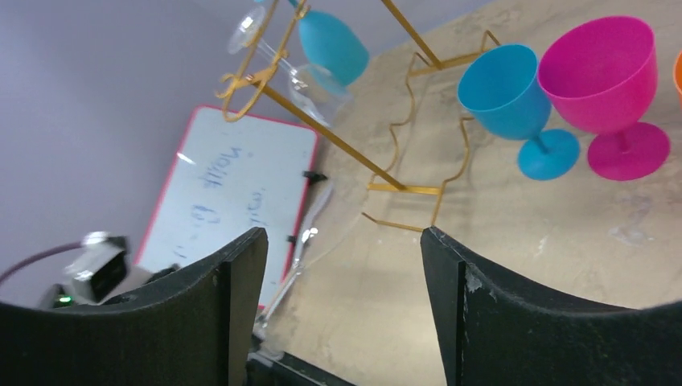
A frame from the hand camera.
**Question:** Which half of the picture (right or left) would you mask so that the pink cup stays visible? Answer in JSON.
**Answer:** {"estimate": "left"}

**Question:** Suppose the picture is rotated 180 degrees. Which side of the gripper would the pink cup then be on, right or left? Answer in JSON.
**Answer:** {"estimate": "left"}

